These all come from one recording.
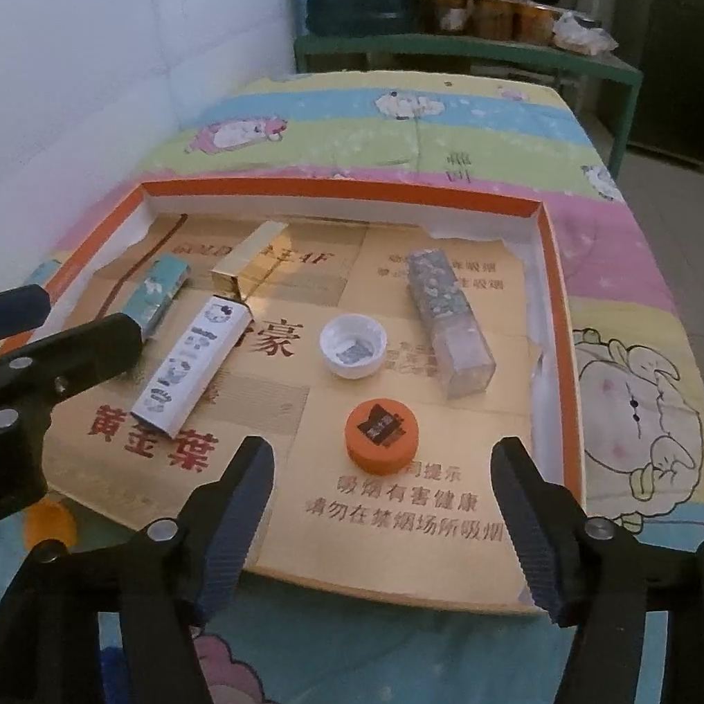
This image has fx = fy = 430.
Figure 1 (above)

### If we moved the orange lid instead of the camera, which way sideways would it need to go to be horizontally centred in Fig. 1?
right

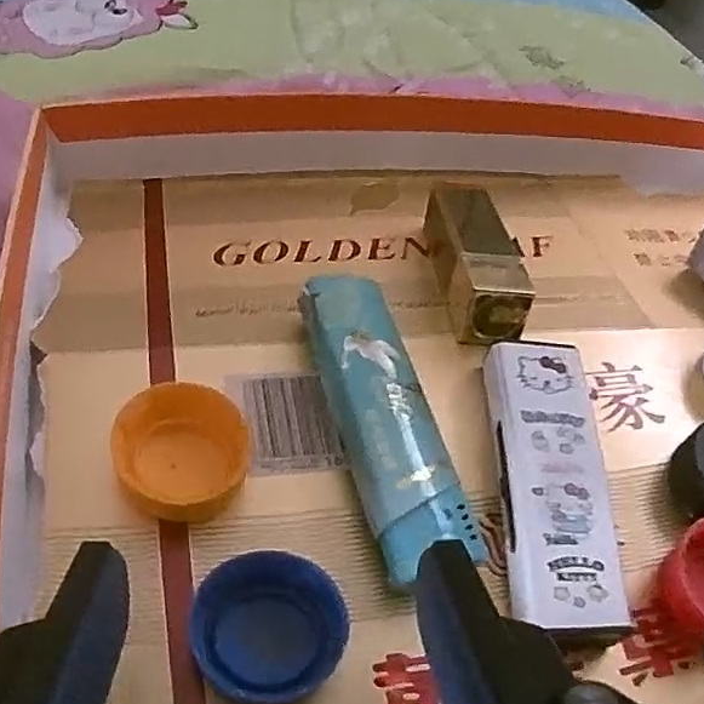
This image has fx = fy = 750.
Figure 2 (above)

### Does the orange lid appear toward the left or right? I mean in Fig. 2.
left

